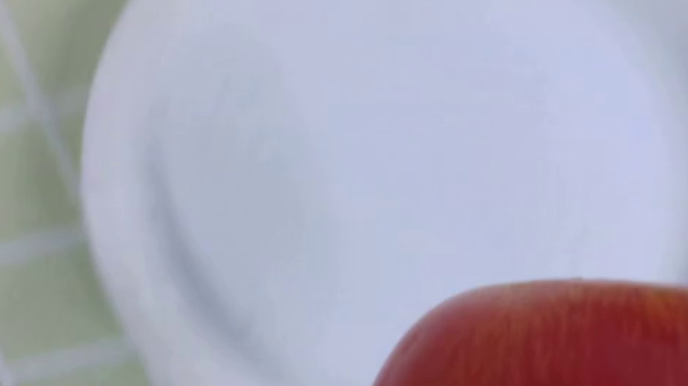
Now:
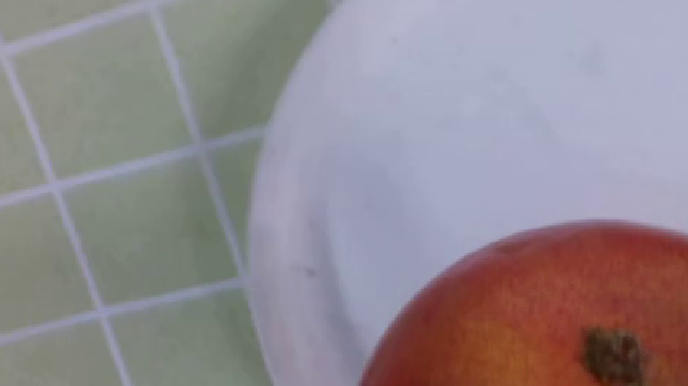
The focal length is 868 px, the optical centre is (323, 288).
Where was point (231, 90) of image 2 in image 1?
[66, 52]
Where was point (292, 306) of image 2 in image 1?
[135, 256]
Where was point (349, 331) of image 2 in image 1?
[194, 279]
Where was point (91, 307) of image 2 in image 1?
out of view
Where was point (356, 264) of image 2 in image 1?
[196, 215]
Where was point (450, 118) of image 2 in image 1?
[271, 74]
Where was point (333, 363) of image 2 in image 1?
[180, 309]
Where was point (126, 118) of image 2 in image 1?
out of view
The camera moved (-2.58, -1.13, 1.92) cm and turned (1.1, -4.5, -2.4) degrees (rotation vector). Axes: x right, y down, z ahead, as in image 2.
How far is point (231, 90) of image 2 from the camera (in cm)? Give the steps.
Same point in image 1: (66, 52)
Lens distortion: small
Corrected for the turn = (66, 52) rotated by (-1.1, 4.5, 2.4) degrees = (149, 65)
Shift in x = 149 − 231 = -82 px
Pixels from centre = 149 − 323 = -174 px
Depth = (focal length × move right − pixels from centre × move ahead) ÷ shift = (868 × (-2.58) − (-174) × 1.92) ÷ (-82) = (-2239.44 − (-334.08)) ÷ (-82) = -1905.36 ÷ (-82) = 23.2 cm
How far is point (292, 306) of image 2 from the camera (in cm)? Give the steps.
Same point in image 1: (135, 256)
Lens distortion: small
Corrected for the turn = (135, 256) rotated by (-1.1, 4.5, 2.4) degrees = (207, 267)
Shift in x = 207 − 292 = -85 px
Pixels from centre = 207 − 323 = -116 px
Depth = (focal length × move right − pixels from centre × move ahead) ÷ shift = (868 × (-2.58) − (-116) × 1.92) ÷ (-85) = (-2239.44 − (-222.72)) ÷ (-85) = -2016.72 ÷ (-85) = 23.7 cm
